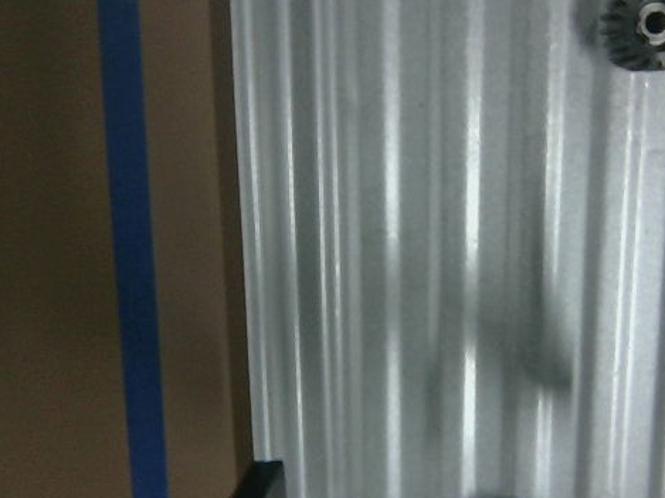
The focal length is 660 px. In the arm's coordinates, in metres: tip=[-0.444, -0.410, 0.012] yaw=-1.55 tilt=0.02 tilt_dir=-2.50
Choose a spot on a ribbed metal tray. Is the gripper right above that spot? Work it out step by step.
Ribbed metal tray: at (543, 270)
Where the gripper would land: (471, 442)
Error right in the image ≈ 0.019 m
Error up in the image ≈ 0.047 m
Image right, in the arm's axes = (cos(yaw), sin(yaw)) = (cos(-1.55), sin(-1.55)) = (0.021, -1.000)
Image up, in the arm's axes = (-sin(yaw), cos(yaw)) = (1.000, 0.021)
Move = error right × image right + error up × image up = 0.019 × (0.021, -1.000) + 0.047 × (1.000, 0.021) = (0.047, -0.018) m
Target = tip + move = (-0.444, -0.410) + (0.047, -0.018) = (-0.397, -0.428) m
Distance to move = √(0.047² + (-0.018)²) = 0.050 m
Lined up (within 0.02 m)? 0.050 ≥ 0.02, so no
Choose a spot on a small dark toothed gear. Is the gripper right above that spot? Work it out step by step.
Small dark toothed gear: at (654, 26)
Where the gripper would land: (471, 442)
Error right in the image ≈ 0.042 m
Error up in the image ≈ 0.105 m
Image right, in the arm's axes = (cos(yaw), sin(yaw)) = (cos(-1.55), sin(-1.55)) = (0.021, -1.000)
Image up, in the arm's axes = (-sin(yaw), cos(yaw)) = (1.000, 0.021)
Move = error right × image right + error up × image up = 0.042 × (0.021, -1.000) + 0.105 × (1.000, 0.021) = (0.106, -0.040) m
Target = tip + move = (-0.444, -0.410) + (0.106, -0.040) = (-0.338, -0.450) m
Distance to move = √(0.106² + (-0.040)²) = 0.113 m
Lined up (within 0.02 m)? 0.113 ≥ 0.02, so no
